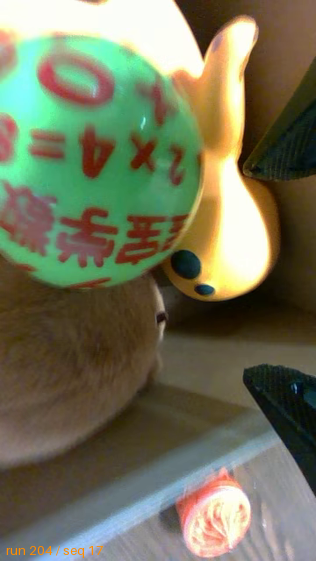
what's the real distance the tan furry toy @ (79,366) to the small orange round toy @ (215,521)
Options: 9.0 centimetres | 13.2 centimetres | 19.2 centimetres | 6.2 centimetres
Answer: 19.2 centimetres
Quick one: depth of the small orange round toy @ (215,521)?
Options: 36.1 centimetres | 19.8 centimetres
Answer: 19.8 centimetres
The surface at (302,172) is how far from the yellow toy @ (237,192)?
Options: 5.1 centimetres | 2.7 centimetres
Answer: 2.7 centimetres
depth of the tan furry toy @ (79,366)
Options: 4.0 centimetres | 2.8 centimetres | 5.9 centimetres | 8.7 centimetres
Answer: 8.7 centimetres
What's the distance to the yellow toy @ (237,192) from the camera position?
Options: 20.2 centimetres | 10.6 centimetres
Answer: 10.6 centimetres
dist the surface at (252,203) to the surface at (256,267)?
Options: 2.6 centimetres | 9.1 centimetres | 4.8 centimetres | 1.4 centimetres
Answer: 2.6 centimetres
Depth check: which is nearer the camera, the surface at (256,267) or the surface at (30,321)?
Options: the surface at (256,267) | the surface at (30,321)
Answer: the surface at (30,321)
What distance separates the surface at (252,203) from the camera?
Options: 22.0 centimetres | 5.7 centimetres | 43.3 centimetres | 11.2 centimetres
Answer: 11.2 centimetres
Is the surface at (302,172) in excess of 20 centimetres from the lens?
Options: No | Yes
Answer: No
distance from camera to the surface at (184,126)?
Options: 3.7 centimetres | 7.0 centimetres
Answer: 7.0 centimetres
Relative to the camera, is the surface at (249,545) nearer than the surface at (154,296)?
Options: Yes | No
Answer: No
